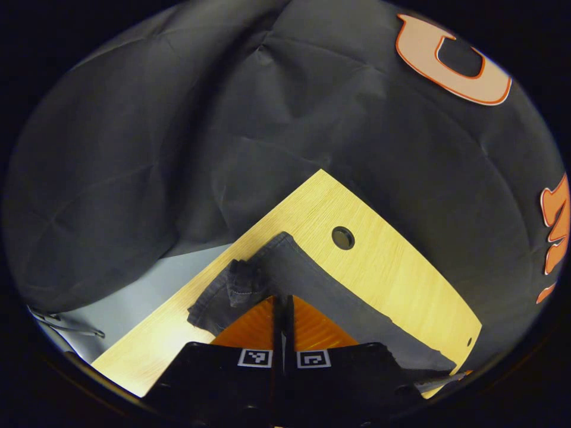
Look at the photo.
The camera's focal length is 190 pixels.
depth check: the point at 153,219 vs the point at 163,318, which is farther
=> the point at 153,219
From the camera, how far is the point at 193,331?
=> 19.9 cm
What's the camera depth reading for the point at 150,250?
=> 69.7 cm
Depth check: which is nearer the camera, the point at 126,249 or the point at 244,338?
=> the point at 244,338
